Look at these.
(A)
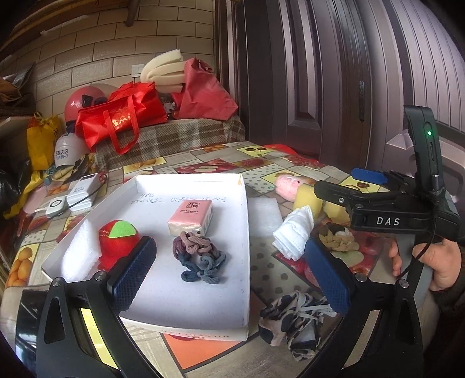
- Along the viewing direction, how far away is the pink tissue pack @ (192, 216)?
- about 24.4 cm
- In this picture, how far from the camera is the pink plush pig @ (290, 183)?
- about 32.8 cm
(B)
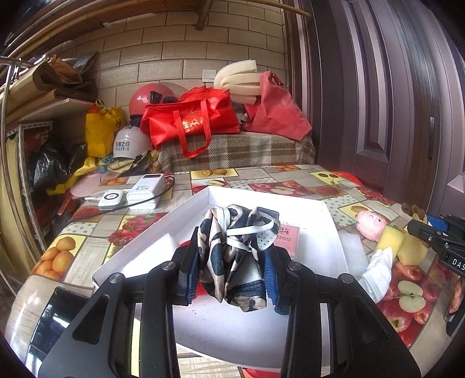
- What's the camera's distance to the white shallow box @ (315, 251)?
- about 23.9 cm
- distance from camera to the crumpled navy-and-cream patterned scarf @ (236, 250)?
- about 9.1 cm
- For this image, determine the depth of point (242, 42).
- about 87.2 cm
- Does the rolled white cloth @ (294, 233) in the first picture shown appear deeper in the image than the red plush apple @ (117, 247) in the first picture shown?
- yes
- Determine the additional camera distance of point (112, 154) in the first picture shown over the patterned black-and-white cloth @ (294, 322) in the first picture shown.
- about 52.1 cm
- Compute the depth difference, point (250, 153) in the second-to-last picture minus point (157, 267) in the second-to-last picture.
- about 45.8 cm
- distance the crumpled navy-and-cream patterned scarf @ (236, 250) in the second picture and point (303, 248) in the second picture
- about 20.1 cm
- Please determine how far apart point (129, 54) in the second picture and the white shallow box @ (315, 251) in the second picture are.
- about 127.7 cm
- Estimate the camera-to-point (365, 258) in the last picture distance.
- about 19.0 cm
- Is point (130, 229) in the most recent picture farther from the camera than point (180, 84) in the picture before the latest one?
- no
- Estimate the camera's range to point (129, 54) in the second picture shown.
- about 72.2 cm
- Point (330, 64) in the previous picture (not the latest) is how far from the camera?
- about 54.1 cm
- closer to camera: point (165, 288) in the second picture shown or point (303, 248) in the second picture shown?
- point (165, 288) in the second picture shown
